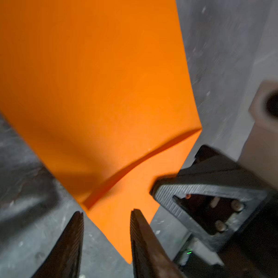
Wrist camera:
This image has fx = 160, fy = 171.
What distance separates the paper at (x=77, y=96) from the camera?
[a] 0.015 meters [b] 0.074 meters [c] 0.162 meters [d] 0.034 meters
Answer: [b] 0.074 meters
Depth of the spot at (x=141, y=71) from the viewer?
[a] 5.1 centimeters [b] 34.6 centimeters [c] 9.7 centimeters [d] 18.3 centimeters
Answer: [c] 9.7 centimeters
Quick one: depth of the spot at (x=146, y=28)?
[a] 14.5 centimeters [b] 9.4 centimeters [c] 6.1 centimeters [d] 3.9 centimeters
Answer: [b] 9.4 centimeters
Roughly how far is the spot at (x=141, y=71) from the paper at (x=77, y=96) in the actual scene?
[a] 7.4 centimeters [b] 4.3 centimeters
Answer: [b] 4.3 centimeters
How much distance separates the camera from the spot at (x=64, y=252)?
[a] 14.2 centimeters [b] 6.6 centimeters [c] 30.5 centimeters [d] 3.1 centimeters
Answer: [b] 6.6 centimeters
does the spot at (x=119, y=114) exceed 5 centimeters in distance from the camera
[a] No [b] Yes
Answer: [b] Yes
